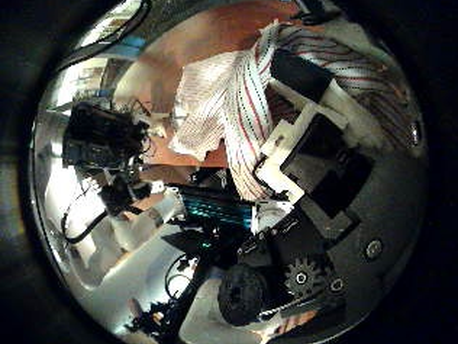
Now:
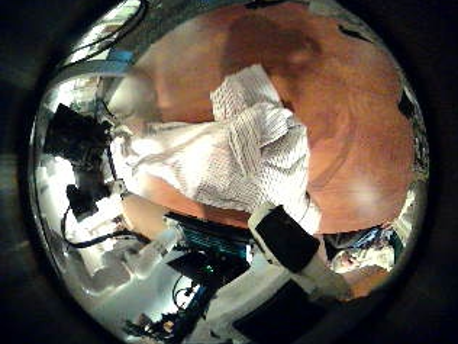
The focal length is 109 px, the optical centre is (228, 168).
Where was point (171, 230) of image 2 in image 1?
[170, 199]
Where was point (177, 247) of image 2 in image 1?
[174, 221]
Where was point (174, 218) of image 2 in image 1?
[175, 186]
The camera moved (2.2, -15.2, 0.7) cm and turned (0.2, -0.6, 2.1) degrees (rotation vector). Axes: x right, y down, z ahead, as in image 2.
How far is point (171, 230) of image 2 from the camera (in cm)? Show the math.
Same point in image 1: (170, 199)
Lens distortion: too large to triangulate
Depth by eye ≈ 46.4 cm
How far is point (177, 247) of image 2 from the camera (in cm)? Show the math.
Same point in image 1: (174, 221)
Lens distortion: too large to triangulate
Depth by eye ≈ 48.6 cm
